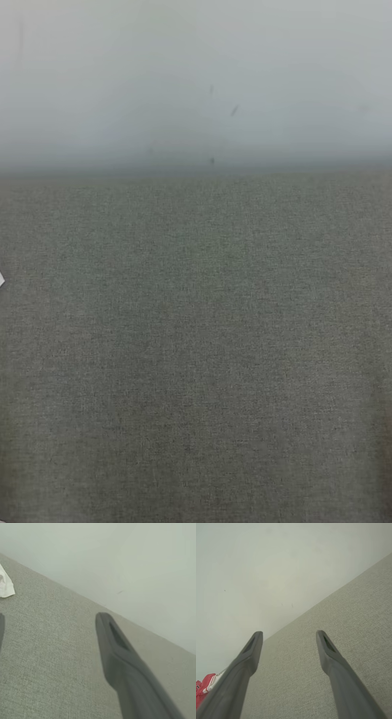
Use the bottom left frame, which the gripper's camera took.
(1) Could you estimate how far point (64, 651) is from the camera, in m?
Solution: 0.292 meters or so.
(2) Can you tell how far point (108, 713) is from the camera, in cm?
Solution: It's roughly 26.4 centimeters from the lens.
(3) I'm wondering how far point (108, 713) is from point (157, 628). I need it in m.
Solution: approx 0.528 meters
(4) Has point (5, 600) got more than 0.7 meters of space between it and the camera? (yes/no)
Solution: no
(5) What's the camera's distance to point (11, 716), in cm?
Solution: 19.1 centimeters.
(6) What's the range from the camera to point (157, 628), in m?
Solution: Around 0.758 meters.
